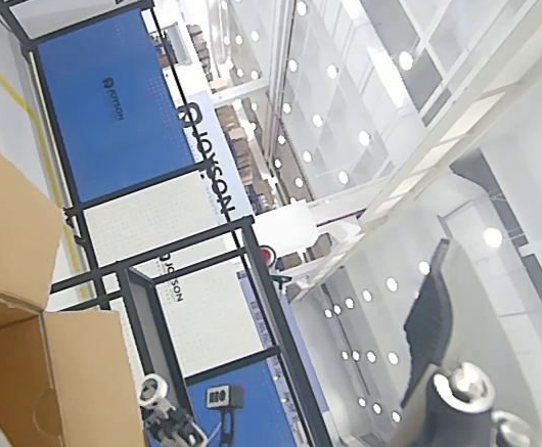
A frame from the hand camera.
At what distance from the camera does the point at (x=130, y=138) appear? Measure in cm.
341.9cm
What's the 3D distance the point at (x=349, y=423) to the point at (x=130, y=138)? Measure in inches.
177.5in
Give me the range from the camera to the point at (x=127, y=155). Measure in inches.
133.4in
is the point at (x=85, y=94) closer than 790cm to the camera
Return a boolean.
True
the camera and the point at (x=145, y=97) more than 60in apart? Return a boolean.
True
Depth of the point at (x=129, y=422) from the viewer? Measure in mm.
595mm
